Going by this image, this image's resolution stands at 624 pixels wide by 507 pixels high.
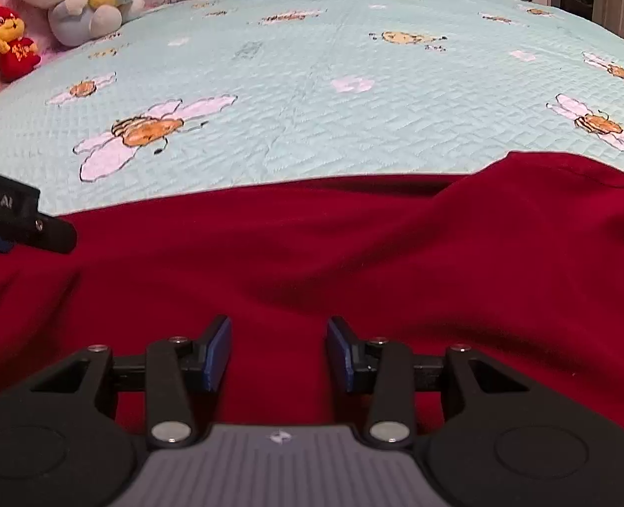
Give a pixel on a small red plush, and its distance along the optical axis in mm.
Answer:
(10, 40), 763 mm

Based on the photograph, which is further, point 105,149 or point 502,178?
point 105,149

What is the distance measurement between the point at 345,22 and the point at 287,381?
744 mm

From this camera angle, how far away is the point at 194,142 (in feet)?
1.077

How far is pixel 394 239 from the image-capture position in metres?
0.186

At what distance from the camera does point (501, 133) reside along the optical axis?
311 millimetres

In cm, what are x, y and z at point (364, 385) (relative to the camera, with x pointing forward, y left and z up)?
(9.9, -1.5, -3.7)

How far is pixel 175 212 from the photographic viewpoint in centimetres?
24.5

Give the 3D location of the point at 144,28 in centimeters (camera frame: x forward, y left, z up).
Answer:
(92.8, 52.2, 71.6)

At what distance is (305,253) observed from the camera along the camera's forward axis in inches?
6.93

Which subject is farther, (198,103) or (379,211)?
(198,103)

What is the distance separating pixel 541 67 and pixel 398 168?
0.437 metres

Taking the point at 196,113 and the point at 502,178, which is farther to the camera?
the point at 196,113

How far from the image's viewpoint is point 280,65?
1.561ft

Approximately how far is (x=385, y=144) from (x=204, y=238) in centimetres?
18.5

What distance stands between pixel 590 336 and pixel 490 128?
0.832 feet

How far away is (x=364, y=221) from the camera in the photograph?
0.184m

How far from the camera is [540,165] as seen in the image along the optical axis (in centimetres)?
22.3
